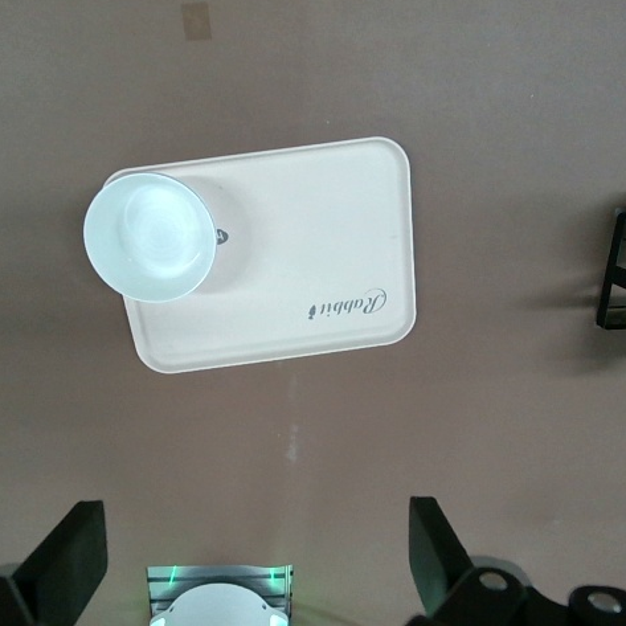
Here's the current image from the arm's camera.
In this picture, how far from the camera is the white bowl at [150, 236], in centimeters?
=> Roughly 50.6 centimeters.
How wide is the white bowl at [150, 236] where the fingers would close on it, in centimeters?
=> Roughly 12.0 centimeters.
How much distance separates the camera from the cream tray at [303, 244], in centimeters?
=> Roughly 53.4 centimeters.
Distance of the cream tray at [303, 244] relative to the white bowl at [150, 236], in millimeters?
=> Roughly 155 millimeters.
